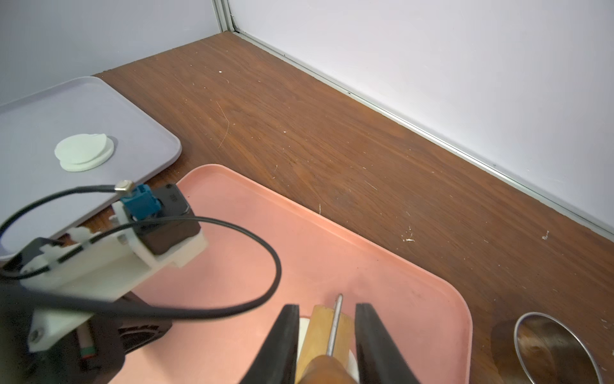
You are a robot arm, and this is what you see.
Relative to the camera, the point at column 512, row 140 sits at a depth of 34.3 centimeters.
As the crow flies, the tan wooden roller seen at column 324, row 332 to the point at column 503, row 178 is 43.8 centimeters.
Depth-wise, of the tan wooden roller seen at column 324, row 332 and the point at column 376, row 113, the nearer is the tan wooden roller seen at column 324, row 332.
